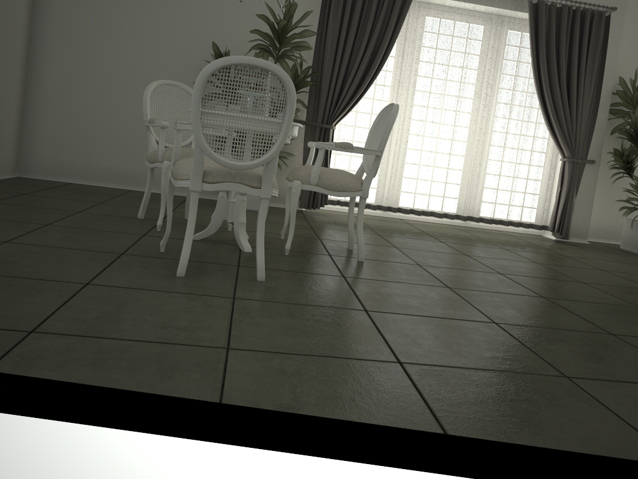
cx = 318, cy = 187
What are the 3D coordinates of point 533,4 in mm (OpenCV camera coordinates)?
(2351, -2007, 6026)

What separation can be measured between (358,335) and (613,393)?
891 millimetres

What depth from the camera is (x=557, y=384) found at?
188cm

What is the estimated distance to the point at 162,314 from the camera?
2.05m

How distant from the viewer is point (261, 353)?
180cm

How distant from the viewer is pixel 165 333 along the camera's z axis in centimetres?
187

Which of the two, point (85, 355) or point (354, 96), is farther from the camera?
point (354, 96)

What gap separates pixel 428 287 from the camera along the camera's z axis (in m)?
3.09

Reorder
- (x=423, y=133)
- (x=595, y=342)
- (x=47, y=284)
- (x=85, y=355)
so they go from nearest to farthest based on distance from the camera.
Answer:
1. (x=85, y=355)
2. (x=47, y=284)
3. (x=595, y=342)
4. (x=423, y=133)

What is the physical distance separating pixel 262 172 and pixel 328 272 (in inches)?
29.9

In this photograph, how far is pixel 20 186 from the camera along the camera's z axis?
16.4 ft

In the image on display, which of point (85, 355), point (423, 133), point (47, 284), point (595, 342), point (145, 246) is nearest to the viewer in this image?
point (85, 355)

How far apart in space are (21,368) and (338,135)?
4745 mm

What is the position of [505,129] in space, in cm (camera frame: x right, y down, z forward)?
(209, -65, 617)

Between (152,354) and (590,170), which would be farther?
(590,170)

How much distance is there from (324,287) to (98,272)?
42.3 inches

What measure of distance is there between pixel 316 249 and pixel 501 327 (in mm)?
1588

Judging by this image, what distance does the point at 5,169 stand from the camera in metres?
5.44

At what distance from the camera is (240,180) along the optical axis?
269 cm

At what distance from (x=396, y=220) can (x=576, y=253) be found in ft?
6.13

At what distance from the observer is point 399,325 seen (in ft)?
7.57

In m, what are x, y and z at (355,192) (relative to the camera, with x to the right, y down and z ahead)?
(0.23, 0.03, 3.51)

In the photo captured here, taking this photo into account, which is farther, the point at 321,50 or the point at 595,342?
the point at 321,50
